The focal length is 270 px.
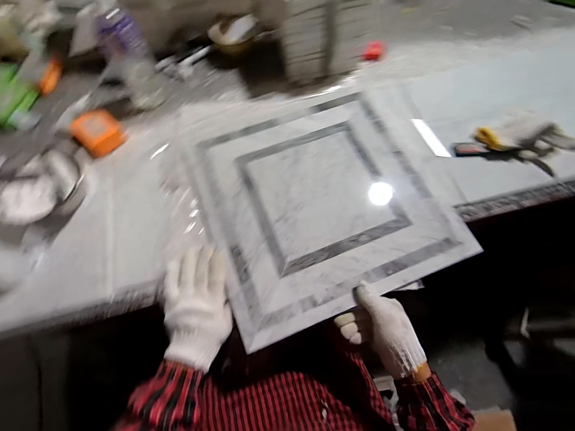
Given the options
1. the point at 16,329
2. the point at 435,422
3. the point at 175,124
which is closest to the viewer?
the point at 435,422

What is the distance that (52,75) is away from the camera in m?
0.594

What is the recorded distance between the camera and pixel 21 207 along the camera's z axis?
44.2cm

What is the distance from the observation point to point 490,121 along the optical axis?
1.728 ft

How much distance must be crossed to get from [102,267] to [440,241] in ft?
1.815

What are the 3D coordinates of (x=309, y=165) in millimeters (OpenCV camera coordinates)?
(41, -92, 502)

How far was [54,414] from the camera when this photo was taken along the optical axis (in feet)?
3.463

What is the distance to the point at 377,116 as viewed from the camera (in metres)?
0.546

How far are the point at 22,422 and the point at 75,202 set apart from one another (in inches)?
51.64

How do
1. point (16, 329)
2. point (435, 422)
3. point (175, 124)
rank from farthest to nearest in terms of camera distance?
1. point (175, 124)
2. point (16, 329)
3. point (435, 422)

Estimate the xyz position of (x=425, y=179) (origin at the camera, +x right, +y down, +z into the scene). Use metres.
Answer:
(0.245, -0.063, 0.486)

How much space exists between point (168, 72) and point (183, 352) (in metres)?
0.575

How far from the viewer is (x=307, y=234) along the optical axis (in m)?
0.452

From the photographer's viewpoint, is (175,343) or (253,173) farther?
(253,173)

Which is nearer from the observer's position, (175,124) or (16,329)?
(16,329)

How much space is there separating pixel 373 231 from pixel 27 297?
556 millimetres

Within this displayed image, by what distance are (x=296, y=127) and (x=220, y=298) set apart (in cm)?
34.6

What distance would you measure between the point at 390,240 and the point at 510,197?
24.6cm

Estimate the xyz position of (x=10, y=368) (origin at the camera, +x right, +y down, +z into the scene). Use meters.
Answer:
(-1.166, 0.644, 1.149)

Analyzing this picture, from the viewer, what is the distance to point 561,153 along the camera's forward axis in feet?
1.596

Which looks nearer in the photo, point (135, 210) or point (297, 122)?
point (135, 210)

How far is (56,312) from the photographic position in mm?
419

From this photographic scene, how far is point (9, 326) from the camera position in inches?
15.75
